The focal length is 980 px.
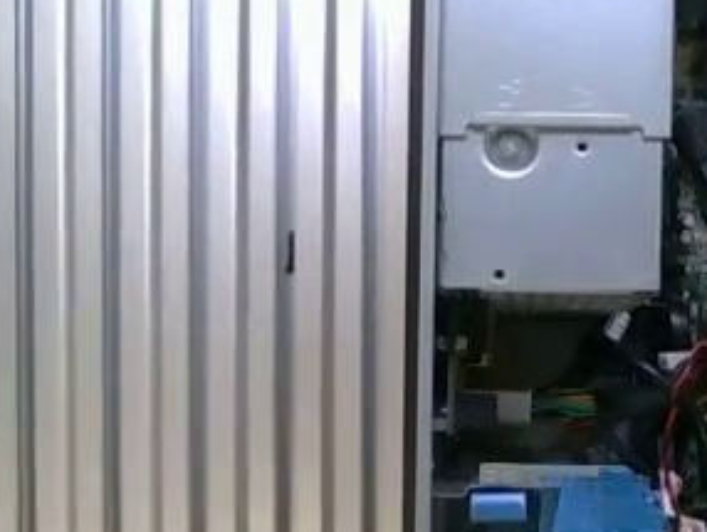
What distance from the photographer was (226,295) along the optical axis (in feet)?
1.511

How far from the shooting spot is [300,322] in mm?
455

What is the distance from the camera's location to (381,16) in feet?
1.525

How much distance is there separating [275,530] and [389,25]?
0.234 m

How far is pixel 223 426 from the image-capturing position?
453 millimetres

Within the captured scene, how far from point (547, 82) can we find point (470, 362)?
0.092m

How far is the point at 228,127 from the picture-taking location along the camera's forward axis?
46.9 cm

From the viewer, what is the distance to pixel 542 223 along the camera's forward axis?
276 mm

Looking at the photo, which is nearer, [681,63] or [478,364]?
[478,364]

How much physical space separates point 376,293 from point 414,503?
19.3 cm

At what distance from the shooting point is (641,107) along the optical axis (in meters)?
0.274

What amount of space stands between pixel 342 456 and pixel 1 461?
6.07 inches

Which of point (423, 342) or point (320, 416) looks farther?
point (320, 416)

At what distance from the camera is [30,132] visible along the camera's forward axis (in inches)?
18.97

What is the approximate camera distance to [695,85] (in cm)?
40.9

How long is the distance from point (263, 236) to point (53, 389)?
0.117m

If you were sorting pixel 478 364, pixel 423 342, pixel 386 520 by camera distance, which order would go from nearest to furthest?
pixel 423 342 → pixel 478 364 → pixel 386 520

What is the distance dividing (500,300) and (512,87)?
0.208 feet

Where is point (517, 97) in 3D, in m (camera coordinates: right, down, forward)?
(0.046, -0.047, 0.279)

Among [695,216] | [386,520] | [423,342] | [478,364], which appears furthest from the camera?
[386,520]

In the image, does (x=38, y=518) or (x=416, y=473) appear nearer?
(x=416, y=473)

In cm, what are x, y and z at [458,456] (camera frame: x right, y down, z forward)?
(3.3, 6.0, 30.8)

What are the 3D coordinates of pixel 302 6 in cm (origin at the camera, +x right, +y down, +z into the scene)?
(-2.1, -11.6, 47.1)
